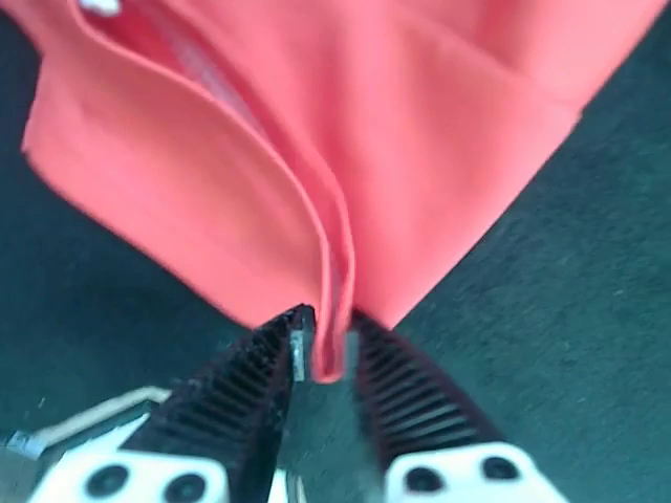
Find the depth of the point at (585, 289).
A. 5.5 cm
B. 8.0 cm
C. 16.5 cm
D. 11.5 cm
C. 16.5 cm

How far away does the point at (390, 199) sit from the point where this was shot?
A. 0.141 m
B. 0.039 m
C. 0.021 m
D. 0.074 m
A. 0.141 m

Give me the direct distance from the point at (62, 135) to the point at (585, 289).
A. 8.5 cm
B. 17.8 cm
B. 17.8 cm

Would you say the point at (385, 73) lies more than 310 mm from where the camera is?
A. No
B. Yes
A. No

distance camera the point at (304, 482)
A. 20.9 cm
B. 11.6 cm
A. 20.9 cm

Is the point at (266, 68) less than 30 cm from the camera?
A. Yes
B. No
A. Yes

